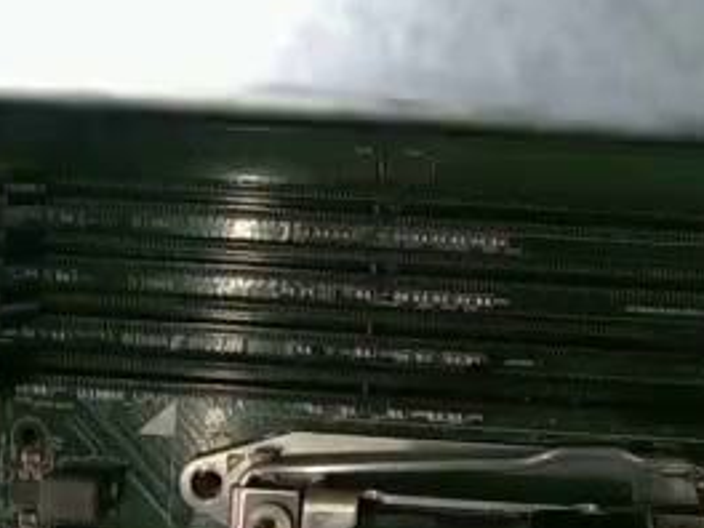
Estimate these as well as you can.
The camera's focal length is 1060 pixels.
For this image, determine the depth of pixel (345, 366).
18.7 centimeters
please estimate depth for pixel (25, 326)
19.3 centimeters
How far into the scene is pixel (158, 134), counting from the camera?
19.0 centimeters
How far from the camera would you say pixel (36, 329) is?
19.4 centimeters
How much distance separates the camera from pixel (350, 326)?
18.6 centimeters
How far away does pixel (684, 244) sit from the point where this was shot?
17.5 centimeters
